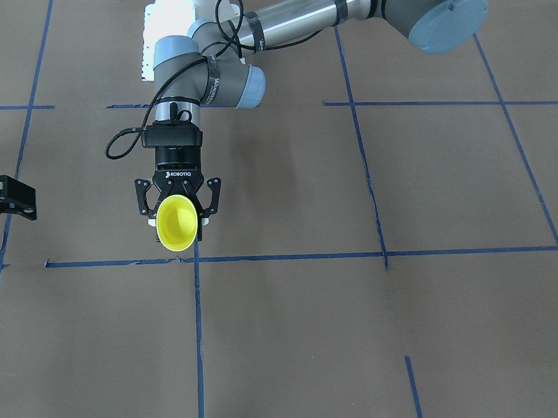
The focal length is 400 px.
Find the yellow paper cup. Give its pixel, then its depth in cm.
(176, 223), 63.3 cm
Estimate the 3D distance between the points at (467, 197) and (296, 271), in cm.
44.9
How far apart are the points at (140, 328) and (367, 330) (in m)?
0.442
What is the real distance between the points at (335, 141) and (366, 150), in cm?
7.7
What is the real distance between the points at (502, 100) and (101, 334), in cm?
113.9
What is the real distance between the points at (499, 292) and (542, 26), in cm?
87.4
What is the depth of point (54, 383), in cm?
72.8
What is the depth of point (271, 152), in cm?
95.3
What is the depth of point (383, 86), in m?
1.053
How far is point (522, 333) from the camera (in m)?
0.804
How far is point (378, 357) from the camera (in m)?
0.767
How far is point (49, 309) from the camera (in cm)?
78.1
